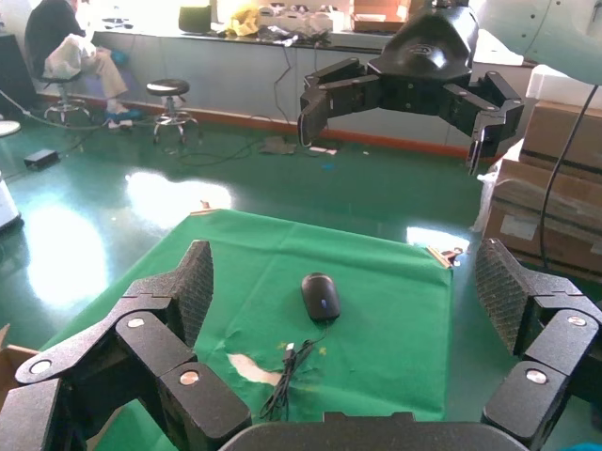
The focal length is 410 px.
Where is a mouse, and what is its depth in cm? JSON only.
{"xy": [321, 297], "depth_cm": 67.1}
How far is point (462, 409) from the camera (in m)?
1.355
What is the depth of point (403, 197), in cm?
249.4
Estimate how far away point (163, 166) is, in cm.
274.2
